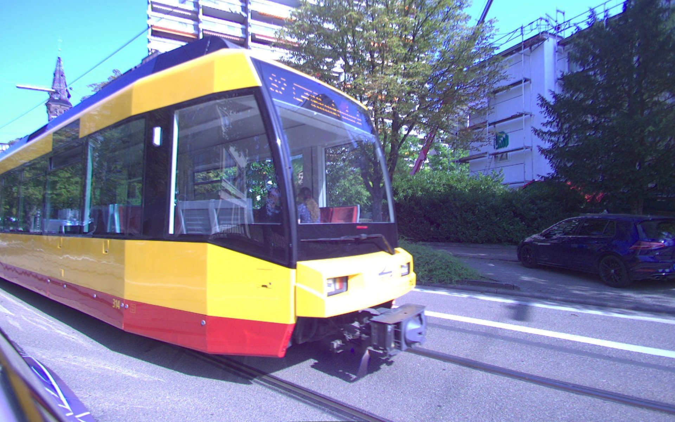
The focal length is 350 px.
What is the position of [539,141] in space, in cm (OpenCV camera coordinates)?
(784, -249, 1325)

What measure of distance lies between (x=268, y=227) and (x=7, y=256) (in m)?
7.43

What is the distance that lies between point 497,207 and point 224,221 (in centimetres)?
1320

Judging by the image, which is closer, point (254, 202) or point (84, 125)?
point (254, 202)

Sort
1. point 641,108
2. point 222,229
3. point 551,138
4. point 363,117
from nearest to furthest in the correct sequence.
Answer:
point 363,117 → point 222,229 → point 641,108 → point 551,138

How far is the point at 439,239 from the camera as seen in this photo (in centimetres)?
265

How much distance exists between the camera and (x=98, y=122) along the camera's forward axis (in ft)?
14.6

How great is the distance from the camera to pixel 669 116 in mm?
10424

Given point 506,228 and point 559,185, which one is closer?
point 559,185

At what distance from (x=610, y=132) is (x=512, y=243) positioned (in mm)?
4833

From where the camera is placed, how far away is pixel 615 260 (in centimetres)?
713

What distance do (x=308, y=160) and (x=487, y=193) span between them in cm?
1642

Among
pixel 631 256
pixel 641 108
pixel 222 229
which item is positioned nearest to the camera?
pixel 222 229

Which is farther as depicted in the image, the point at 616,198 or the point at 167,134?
the point at 616,198

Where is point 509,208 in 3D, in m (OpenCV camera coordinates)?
(7.01, -0.04, 13.88)

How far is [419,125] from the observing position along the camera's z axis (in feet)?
13.0

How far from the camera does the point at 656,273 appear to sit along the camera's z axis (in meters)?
6.55

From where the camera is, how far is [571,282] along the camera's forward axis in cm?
775

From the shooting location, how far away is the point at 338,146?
5178 millimetres

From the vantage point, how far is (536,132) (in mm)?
13297

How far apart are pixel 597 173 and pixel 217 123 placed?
12.6 metres

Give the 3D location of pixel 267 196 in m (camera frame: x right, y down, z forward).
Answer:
(-0.52, -0.10, 2.80)

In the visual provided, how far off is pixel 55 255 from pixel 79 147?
1.59 meters
